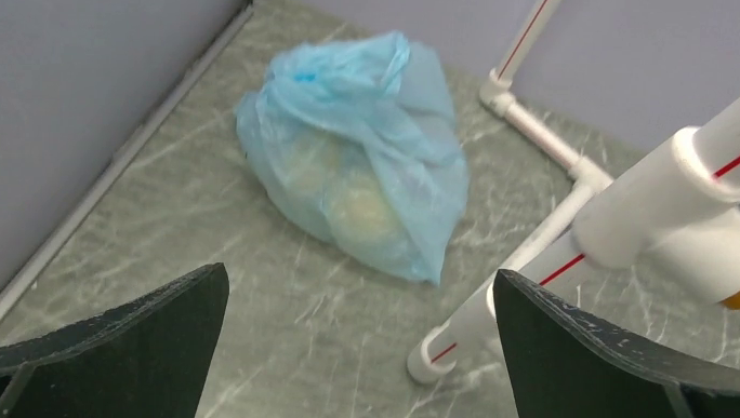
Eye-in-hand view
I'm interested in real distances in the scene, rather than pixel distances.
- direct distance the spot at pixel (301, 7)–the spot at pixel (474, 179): 36 centimeters
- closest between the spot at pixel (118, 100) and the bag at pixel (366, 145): The bag at pixel (366, 145)
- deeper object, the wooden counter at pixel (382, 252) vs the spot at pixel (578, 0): Not in frame
